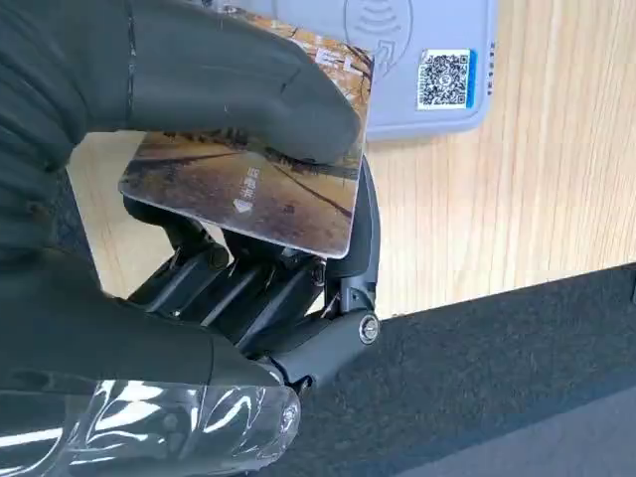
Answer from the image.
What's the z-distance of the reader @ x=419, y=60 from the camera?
Maybe 16.5cm.

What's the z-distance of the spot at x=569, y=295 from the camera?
Maybe 119.3cm.

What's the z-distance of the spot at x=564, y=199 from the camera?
Maybe 23.5cm.

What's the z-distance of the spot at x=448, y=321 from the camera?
Maybe 109.2cm.

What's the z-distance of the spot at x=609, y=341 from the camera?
Maybe 132.6cm.

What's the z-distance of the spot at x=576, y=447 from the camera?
Maybe 149.6cm.

